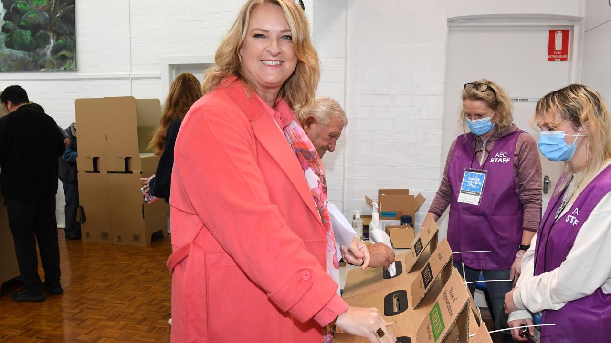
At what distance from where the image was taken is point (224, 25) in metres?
5.46

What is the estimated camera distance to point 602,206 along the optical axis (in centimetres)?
131

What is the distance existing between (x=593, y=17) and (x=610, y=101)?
0.83m

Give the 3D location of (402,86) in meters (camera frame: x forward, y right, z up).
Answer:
(3.88, 0.82, 0.72)

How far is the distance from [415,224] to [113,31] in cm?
434

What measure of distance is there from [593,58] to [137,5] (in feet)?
15.9

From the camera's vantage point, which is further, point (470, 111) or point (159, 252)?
point (159, 252)

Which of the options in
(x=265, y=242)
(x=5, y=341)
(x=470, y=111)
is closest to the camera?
(x=265, y=242)

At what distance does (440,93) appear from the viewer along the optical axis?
384cm

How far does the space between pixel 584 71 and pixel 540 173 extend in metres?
1.97

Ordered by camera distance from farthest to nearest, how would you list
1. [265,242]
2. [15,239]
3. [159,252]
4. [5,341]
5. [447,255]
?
[159,252] → [15,239] → [5,341] → [447,255] → [265,242]

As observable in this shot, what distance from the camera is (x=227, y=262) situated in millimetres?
937

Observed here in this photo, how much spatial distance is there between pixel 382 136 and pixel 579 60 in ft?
5.56

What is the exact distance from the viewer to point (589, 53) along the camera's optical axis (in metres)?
3.55

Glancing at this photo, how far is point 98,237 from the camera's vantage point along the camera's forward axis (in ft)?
17.7

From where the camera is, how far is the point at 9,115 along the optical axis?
3.56m

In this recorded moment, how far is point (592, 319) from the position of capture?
1335 millimetres

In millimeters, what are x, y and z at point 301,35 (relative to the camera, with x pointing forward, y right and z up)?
(1100, -9, 326)

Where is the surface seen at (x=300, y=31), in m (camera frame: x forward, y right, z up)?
(1.09, -0.01, 0.33)

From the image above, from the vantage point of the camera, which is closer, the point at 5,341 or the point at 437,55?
the point at 5,341

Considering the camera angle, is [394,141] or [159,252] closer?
[394,141]

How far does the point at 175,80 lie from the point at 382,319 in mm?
2552

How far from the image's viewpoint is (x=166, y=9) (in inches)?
216
